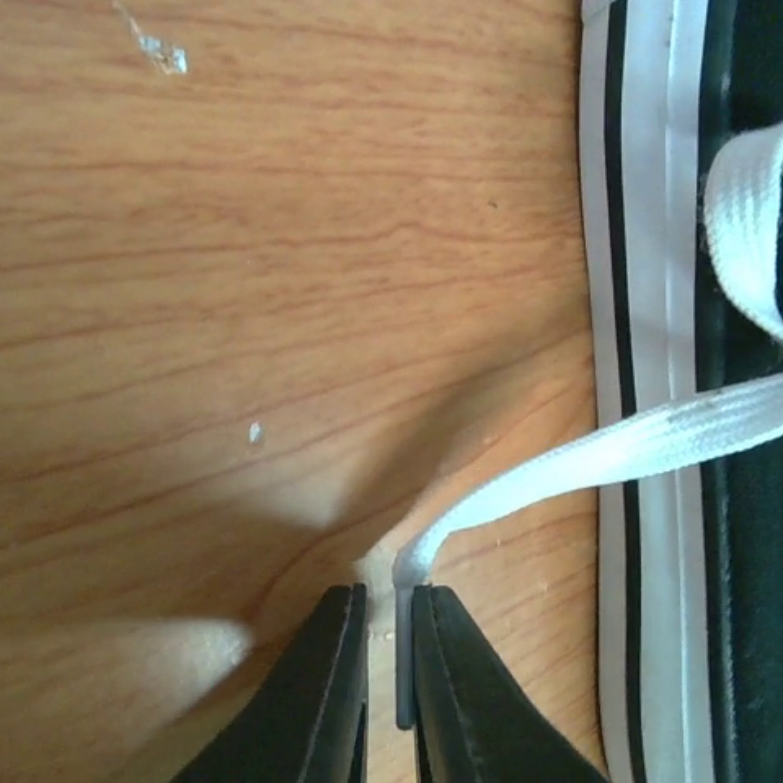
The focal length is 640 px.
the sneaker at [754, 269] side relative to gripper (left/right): right
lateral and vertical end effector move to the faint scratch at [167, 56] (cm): 3 left, 8 up
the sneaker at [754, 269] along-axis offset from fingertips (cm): 3
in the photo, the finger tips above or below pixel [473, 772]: above
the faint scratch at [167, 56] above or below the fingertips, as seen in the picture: above
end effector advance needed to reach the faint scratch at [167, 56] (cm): 2
